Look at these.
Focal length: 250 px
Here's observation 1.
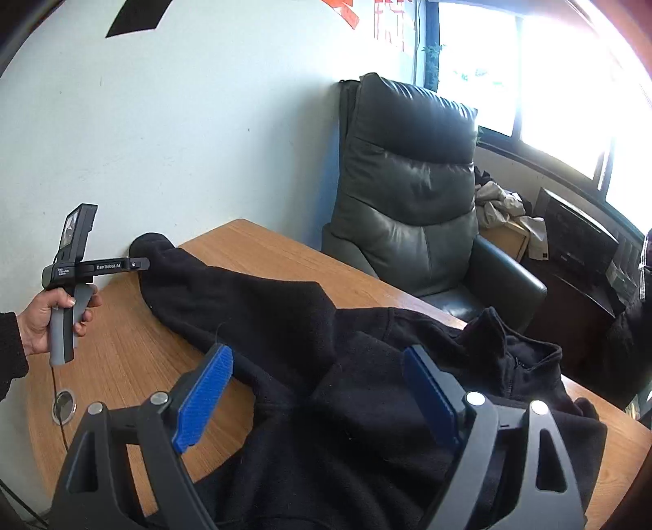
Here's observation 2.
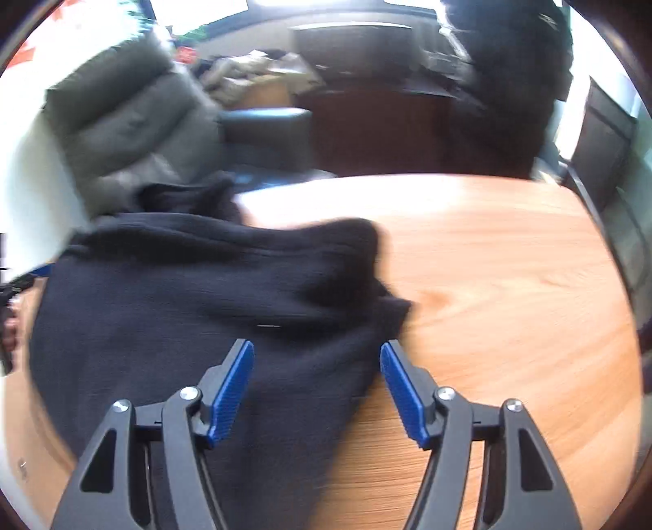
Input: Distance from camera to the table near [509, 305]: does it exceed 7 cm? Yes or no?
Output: Yes
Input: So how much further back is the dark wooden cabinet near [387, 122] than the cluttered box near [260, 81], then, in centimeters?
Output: 13.8 cm
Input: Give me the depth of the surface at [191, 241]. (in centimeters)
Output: 18.1 cm
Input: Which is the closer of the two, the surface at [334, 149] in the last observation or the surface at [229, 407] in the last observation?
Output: The surface at [229, 407] in the last observation
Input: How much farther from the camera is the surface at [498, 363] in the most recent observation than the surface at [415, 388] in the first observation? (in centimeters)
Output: 5.6 cm
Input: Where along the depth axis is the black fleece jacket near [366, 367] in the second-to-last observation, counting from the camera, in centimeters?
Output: 26.2 cm
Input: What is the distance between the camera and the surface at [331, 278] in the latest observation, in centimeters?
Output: 16.6 cm
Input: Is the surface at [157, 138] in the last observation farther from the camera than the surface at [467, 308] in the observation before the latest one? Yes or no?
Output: No
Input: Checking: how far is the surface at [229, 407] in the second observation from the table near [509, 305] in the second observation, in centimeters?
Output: 22.6 cm
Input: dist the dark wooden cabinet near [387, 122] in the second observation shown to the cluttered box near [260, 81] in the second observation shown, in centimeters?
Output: 57.8 cm
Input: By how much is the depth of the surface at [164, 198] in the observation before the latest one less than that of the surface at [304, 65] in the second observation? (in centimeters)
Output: 28.0 cm
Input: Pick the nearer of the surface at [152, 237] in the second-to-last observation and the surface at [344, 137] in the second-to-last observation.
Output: The surface at [152, 237] in the second-to-last observation
